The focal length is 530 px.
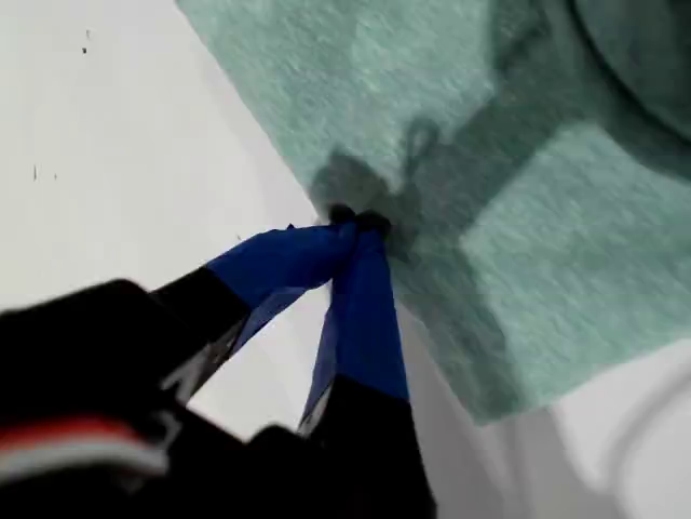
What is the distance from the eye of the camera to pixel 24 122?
0.913 feet

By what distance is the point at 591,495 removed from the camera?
0.15 metres

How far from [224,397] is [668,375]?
6.62 inches

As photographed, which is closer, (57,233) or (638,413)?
(638,413)

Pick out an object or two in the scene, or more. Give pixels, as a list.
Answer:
- t-shirt [518, 162]

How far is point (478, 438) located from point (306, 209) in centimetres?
9.4

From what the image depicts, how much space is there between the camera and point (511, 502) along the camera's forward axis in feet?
0.54

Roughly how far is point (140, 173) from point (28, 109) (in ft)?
0.30

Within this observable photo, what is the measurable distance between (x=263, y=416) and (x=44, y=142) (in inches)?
7.06

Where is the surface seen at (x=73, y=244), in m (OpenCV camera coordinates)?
(-0.138, -0.008, 0.275)

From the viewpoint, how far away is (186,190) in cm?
21.9

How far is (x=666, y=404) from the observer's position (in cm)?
13.6

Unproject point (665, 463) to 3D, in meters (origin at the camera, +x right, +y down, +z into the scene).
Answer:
(0.084, 0.053, 0.138)

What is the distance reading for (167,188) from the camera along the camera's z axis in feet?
0.74

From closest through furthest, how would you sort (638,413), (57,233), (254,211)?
(638,413), (254,211), (57,233)

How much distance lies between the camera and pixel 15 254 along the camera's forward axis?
1.018ft

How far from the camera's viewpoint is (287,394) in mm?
210

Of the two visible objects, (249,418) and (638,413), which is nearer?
(638,413)
